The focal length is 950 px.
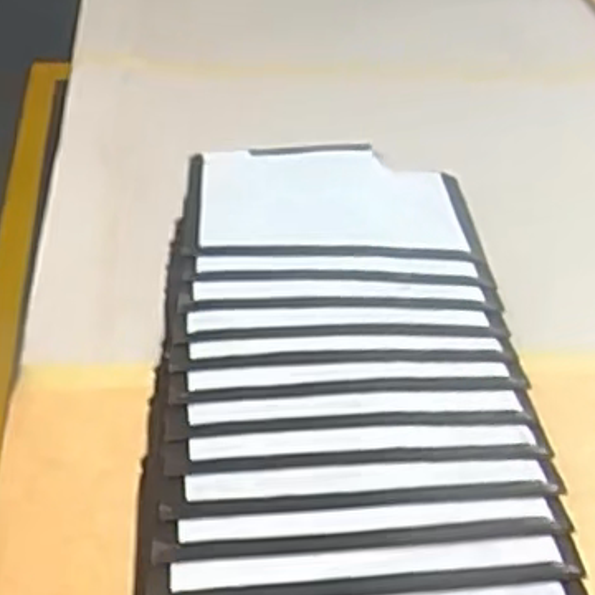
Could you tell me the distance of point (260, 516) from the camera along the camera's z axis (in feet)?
1.251

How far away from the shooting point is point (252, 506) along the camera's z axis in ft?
1.262

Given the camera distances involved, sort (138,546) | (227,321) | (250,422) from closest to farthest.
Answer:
(138,546)
(250,422)
(227,321)

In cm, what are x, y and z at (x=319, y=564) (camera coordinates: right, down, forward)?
(0.9, 10.4, 36.3)

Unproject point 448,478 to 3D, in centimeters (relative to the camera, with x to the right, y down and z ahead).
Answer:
(6.5, 7.8, 39.9)

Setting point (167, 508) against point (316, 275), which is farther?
point (316, 275)

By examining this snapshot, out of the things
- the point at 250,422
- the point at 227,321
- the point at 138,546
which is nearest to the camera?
the point at 138,546

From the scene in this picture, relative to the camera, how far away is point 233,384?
44.3cm

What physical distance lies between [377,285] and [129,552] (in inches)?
7.90

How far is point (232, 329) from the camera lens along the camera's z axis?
0.472 metres

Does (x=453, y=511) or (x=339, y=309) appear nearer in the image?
(x=453, y=511)

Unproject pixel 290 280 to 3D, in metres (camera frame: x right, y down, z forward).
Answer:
(-0.004, -0.009, 0.505)

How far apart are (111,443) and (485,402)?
0.172 metres

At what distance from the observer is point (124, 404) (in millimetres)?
434

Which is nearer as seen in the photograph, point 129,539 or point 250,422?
point 129,539

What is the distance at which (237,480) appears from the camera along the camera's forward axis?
15.49 inches

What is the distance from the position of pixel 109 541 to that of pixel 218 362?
11.0 centimetres

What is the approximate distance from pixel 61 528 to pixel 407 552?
0.139m

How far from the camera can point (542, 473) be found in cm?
40.6

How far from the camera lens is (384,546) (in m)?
0.372

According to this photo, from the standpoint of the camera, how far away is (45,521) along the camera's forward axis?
1.255ft

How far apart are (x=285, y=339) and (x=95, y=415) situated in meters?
0.100

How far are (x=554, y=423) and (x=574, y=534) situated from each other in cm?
6.8
